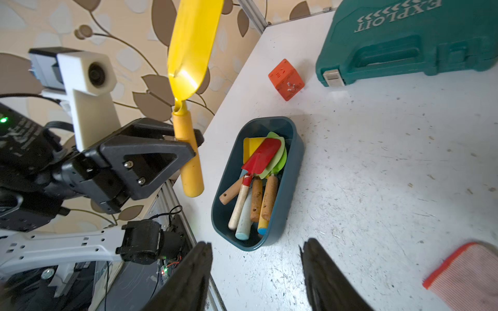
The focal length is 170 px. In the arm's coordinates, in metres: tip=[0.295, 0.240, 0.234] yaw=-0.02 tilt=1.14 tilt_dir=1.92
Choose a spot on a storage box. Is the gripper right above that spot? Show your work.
Storage box: at (294, 166)
Where the gripper would land: (352, 262)
Offset right in the picture ≈ -0.054 m
Offset up in the picture ≈ 0.142 m
Picture right, in the arm's axes = (cos(yaw), sin(yaw)) = (cos(-0.02), sin(-0.02)) = (1.000, -0.020)
Picture up, in the arm's axes = (-sin(yaw), cos(yaw)) = (0.020, 1.000)
Move = offset right × picture right + offset up × picture up = -0.054 × (1.000, -0.020) + 0.142 × (0.020, 1.000) = (-0.051, 0.143) m
New position = tip + move = (0.295, 0.240) + (-0.051, 0.143) = (0.244, 0.383) m
Length of the move = √((-0.051)² + 0.143²) = 0.152 m
Lined up (within 0.02 m)? 0.152 ≥ 0.02, so no
